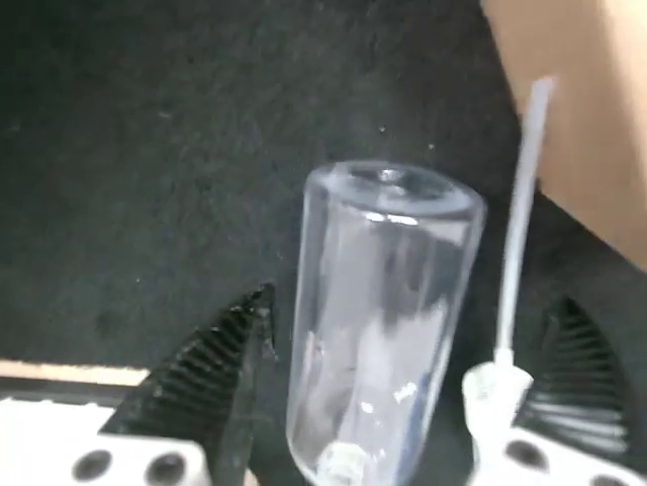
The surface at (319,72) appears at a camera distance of 115 mm.
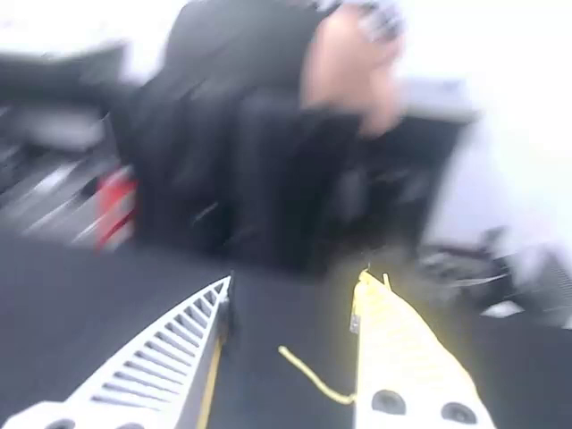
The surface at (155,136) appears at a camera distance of 704 mm.
